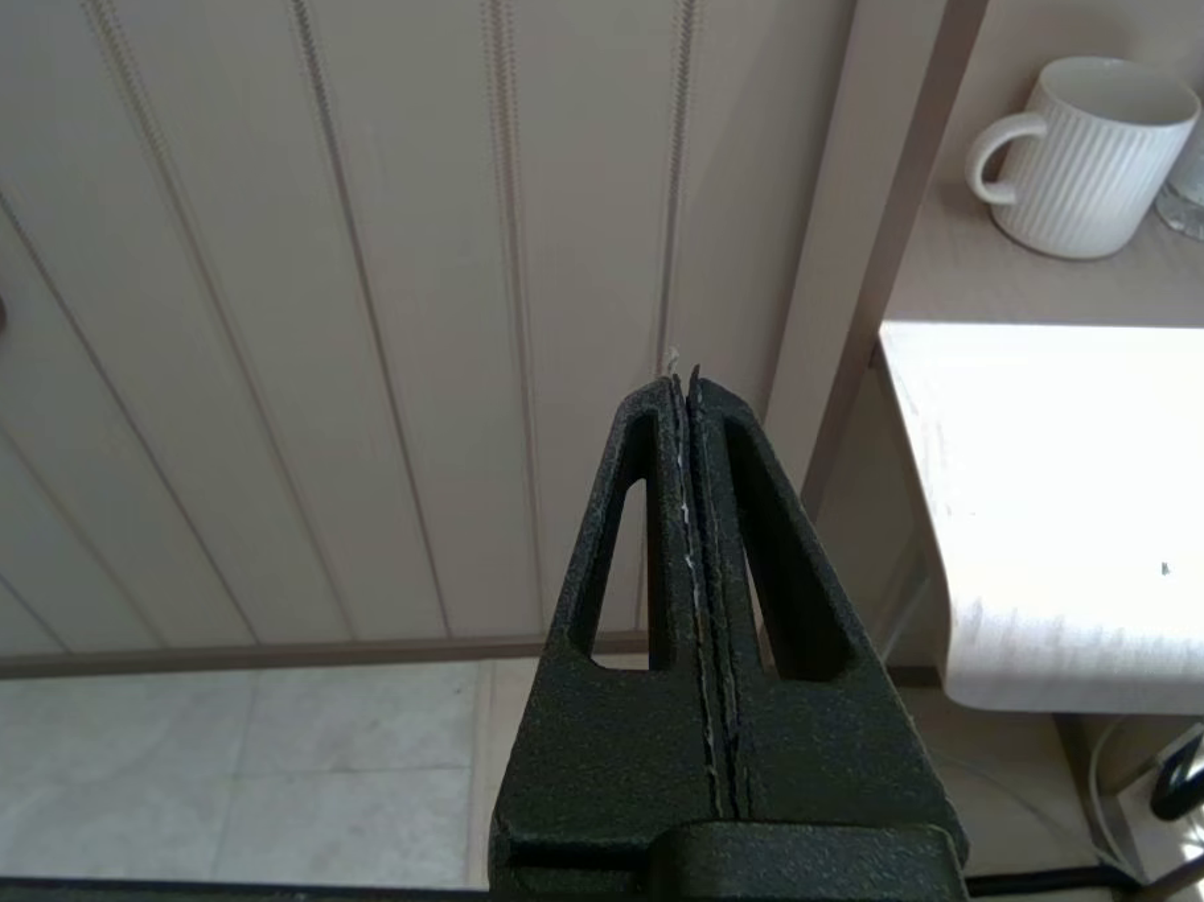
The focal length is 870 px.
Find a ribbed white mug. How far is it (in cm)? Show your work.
Location: (1101, 127)
Opposite edges: (1022, 244), (1125, 61)
Apparent span = sqrt((1125 - 1022)**2 + (244 - 61)**2) = 210 px
Physical span ~ 13.1 cm
Distance from the camera = focal length * physical span / apparent span = 870 * 13.1 / 210 = 54.3 cm
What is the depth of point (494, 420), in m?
0.859
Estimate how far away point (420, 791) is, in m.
1.087
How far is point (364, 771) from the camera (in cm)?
110.5
